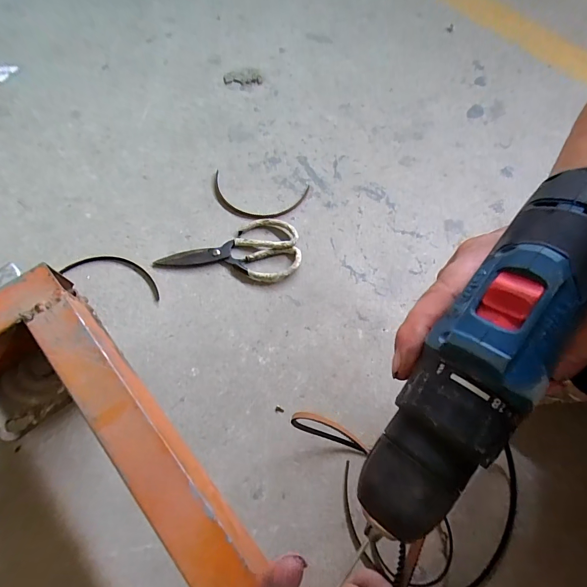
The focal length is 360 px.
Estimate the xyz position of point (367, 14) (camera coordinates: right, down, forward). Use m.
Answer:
(0.153, -0.581, 0.746)

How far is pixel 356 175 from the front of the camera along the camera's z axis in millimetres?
583

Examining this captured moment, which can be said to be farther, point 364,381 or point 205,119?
point 205,119

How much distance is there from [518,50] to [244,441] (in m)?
0.88

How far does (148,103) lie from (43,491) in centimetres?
59.8

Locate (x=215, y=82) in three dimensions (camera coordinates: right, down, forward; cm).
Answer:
(-14.5, -39.3, 66.6)

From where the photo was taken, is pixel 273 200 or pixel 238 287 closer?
pixel 238 287

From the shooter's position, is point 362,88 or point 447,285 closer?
point 447,285

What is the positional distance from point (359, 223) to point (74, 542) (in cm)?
52.8

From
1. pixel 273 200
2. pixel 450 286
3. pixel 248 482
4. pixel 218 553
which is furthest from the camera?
pixel 273 200

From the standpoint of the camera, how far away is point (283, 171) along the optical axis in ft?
1.89

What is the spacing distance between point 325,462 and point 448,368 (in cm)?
32.4

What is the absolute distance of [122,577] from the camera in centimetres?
36.8

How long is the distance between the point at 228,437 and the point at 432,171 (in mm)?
515

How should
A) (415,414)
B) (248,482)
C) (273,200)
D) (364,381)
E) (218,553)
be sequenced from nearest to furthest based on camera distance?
(415,414)
(218,553)
(248,482)
(364,381)
(273,200)

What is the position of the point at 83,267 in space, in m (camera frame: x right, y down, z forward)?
(-0.293, -0.036, 0.499)

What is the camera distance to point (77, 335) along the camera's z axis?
0.28 metres

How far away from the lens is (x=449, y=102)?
64.9 centimetres

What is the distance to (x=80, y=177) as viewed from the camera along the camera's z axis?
1.837ft

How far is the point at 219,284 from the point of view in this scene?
0.50 m

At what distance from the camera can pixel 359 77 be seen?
0.69 metres

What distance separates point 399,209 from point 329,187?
11.6 cm

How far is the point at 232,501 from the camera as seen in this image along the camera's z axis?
1.318ft
